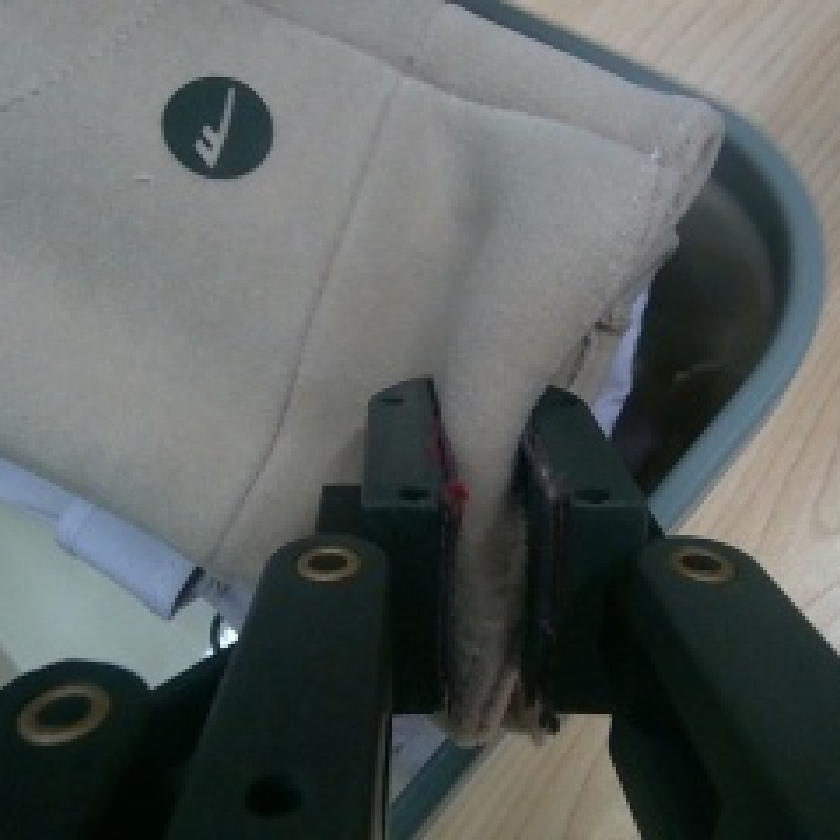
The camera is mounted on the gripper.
width of the round dark logo located at column 215, row 117 in scene ... 19 millimeters
